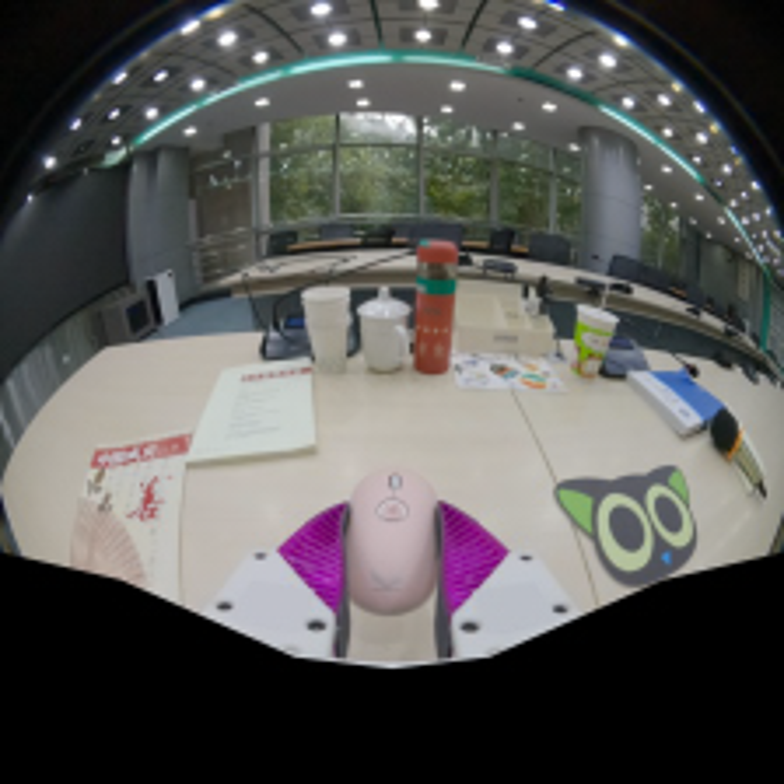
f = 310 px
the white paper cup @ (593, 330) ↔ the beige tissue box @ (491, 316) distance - 225 mm.
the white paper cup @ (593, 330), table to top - 132 mm.
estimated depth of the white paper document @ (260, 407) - 428 mm.
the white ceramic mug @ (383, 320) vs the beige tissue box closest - The white ceramic mug.
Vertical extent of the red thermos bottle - 211 mm.
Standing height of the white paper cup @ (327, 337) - 92 mm.
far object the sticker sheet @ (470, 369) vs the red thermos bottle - The sticker sheet.
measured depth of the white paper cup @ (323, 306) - 460 mm.
